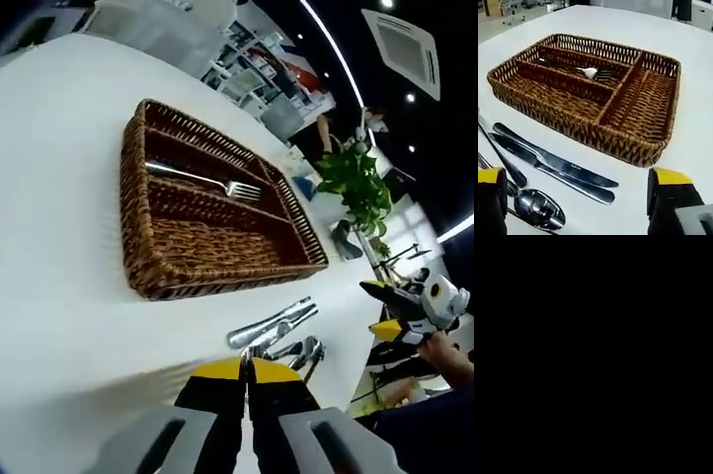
Question: what is distance of the brown wicker tray at (574, 128) to the camera
Answer: Around 0.244 meters.

Question: what is distance of point (538, 146) to the camera
Answer: Around 0.250 meters.

Question: what is distance of point (507, 144) to the camera
Answer: Around 0.247 meters.

